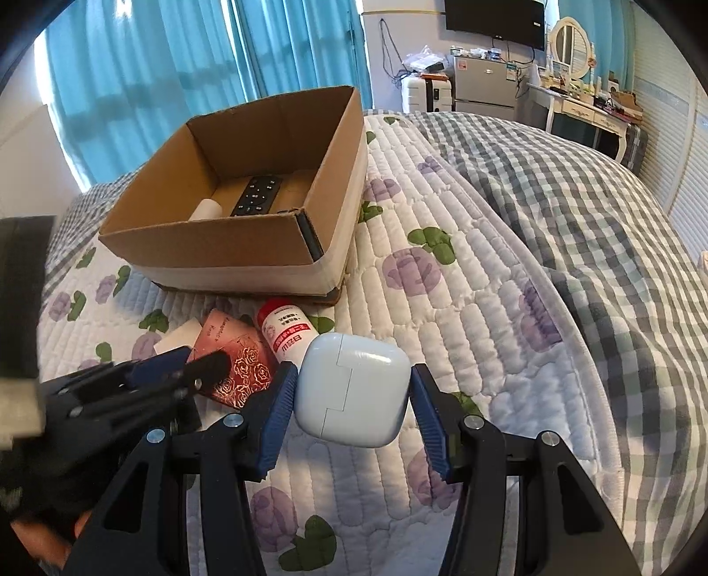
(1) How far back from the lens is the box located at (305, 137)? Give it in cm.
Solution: I'd estimate 26.3 cm.
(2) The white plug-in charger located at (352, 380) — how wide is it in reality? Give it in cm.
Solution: Looks like 4.5 cm.
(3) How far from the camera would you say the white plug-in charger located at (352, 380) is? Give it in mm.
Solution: Close to 105 mm.
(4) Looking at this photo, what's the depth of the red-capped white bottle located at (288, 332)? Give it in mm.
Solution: Close to 179 mm.
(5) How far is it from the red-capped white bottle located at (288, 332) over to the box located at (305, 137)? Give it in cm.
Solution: Around 21.9 cm, point to point.
